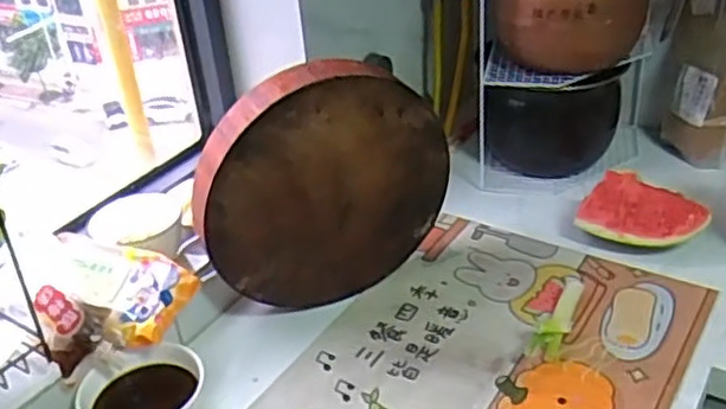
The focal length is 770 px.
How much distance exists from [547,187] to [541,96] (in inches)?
6.18

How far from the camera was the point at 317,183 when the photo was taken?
90.2 centimetres

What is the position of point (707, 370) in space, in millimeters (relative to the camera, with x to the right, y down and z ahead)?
(384, 185, 857)

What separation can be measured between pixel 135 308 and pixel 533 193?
2.066 feet

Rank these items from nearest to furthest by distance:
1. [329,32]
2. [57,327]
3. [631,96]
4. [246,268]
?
[57,327] < [246,268] < [329,32] < [631,96]

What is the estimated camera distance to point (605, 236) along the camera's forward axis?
104.5 centimetres

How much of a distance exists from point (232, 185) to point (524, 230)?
1.518 feet

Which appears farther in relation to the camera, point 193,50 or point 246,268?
point 193,50

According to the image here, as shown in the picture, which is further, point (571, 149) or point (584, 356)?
point (571, 149)

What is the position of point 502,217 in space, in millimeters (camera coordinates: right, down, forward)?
(206, 19, 1139)

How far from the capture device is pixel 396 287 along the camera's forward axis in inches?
39.83

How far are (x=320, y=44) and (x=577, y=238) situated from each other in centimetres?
45.2

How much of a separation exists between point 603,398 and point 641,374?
5.9cm

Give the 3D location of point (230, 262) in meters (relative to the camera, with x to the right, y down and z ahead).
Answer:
(-0.156, 0.068, 0.910)

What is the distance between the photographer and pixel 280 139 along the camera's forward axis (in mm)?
853

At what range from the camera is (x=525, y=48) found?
109.5 cm

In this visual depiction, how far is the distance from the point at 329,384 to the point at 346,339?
0.253 ft

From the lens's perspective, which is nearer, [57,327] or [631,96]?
[57,327]

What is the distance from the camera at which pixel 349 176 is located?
923mm

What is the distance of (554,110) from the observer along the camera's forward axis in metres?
1.134

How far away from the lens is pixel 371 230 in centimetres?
97.3

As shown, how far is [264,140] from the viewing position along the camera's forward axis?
84.5 cm

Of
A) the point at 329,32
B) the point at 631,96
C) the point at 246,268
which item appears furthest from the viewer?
the point at 631,96
